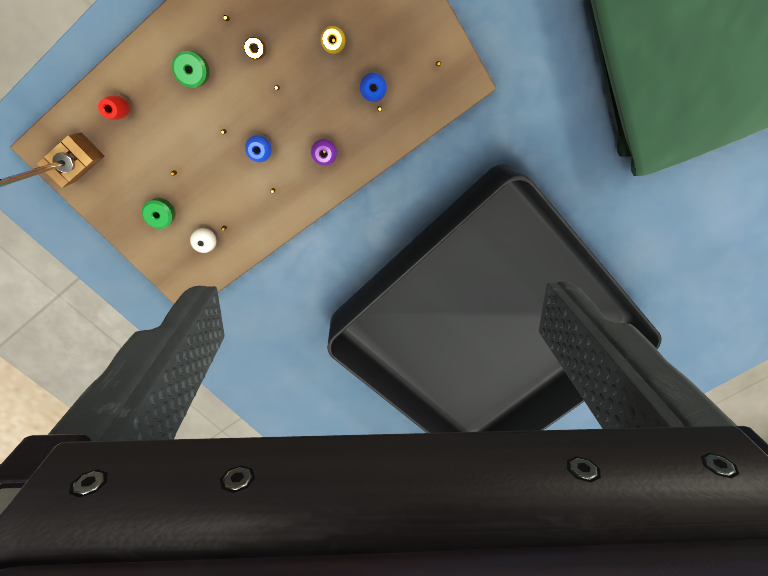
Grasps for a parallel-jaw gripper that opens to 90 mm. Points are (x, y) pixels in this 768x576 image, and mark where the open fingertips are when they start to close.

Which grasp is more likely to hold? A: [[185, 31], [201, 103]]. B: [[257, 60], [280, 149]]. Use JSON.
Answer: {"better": "A", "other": "misses"}

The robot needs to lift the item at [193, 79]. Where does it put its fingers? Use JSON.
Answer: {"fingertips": [[185, 33], [199, 102]]}

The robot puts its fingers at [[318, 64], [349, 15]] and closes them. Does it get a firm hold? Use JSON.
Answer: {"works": true}

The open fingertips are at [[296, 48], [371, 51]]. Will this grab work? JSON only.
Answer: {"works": true}

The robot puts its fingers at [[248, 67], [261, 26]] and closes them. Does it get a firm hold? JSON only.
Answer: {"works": true}

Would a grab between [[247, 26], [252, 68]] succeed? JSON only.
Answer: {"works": true}

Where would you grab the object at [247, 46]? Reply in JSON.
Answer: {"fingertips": [[256, 18], [256, 74]]}

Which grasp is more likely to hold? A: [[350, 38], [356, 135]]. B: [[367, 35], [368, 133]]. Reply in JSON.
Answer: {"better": "B", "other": "slips"}

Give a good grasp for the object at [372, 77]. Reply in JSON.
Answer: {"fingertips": [[344, 85], [400, 87]]}

